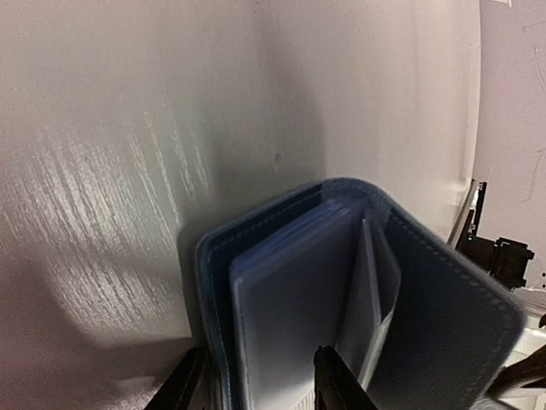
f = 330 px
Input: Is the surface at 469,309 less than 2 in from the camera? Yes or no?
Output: no
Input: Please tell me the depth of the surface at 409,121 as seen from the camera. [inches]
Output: approx. 7.6 in
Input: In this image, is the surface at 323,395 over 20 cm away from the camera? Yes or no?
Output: no
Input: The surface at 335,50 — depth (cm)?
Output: approx. 11.2 cm
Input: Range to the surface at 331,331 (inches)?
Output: approx. 5.0 in
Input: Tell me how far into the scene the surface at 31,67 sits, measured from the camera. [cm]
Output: approx. 4.3 cm
